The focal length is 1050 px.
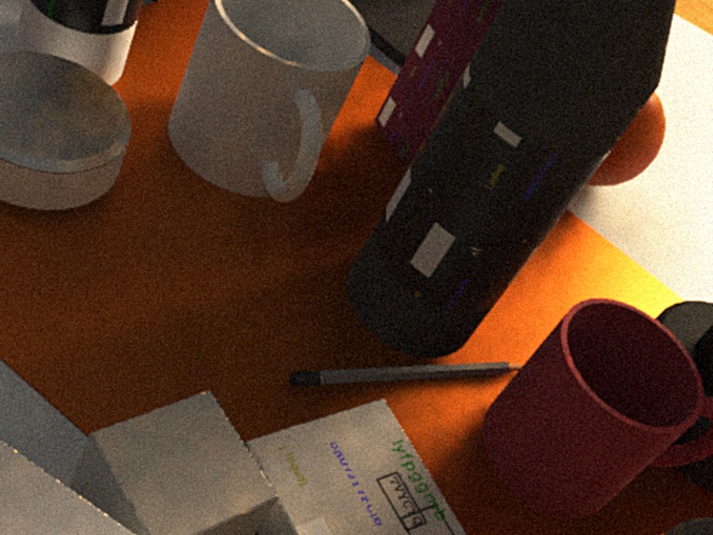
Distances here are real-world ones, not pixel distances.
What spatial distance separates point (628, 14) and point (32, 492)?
28.2 centimetres

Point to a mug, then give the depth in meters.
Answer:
(579, 434), 0.474 meters

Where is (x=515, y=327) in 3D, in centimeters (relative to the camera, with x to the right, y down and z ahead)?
(9.1, 3.4, 59.4)

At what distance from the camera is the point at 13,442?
0.435 m

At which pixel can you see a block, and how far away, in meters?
(176, 491), 0.386 meters

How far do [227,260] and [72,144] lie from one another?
96 millimetres

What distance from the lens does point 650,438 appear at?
1.526 ft

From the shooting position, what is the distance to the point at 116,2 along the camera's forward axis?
546 millimetres

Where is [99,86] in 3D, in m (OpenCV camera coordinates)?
(-0.131, -0.093, 0.540)

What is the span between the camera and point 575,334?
52.5cm

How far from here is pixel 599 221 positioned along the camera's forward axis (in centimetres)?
69.6

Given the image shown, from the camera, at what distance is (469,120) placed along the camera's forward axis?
460 mm

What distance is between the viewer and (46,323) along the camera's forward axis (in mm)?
477

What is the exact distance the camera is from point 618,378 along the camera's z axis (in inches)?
21.25
